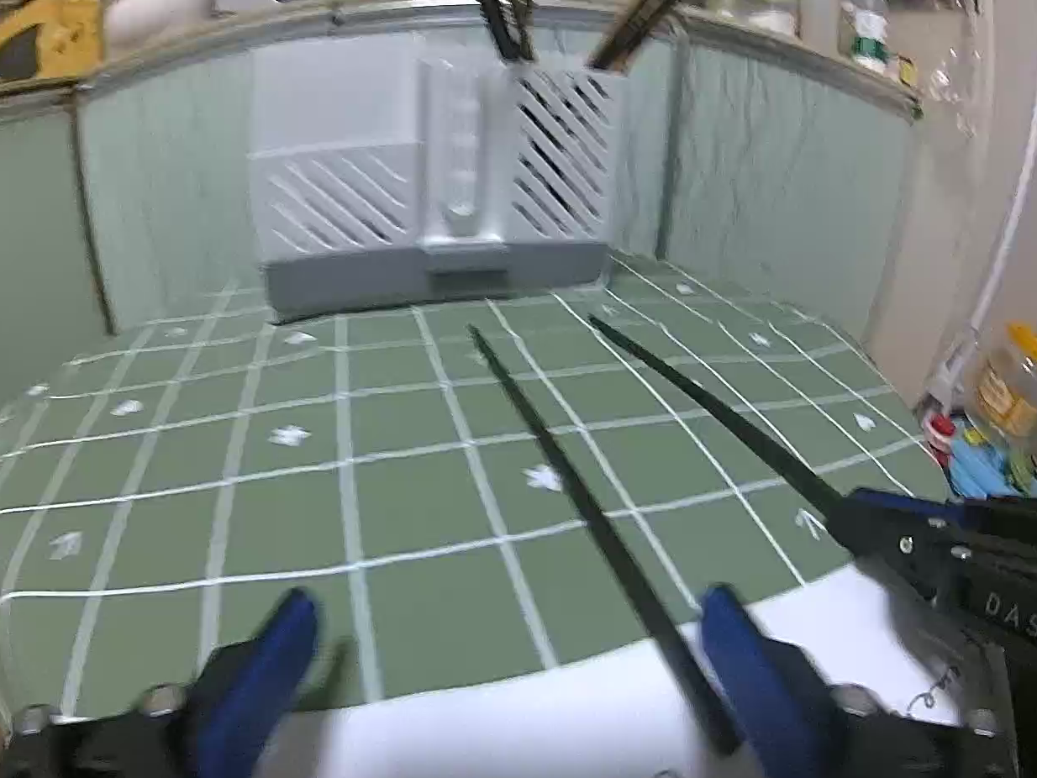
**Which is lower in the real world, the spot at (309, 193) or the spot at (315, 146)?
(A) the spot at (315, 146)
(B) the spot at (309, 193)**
B

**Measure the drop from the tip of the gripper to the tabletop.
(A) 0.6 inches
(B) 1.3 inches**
A

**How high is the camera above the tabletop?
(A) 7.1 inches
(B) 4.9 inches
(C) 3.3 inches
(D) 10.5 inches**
B

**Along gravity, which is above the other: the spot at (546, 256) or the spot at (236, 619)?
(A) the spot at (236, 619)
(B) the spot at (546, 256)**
B

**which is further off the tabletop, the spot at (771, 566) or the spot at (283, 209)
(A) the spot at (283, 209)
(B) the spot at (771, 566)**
A

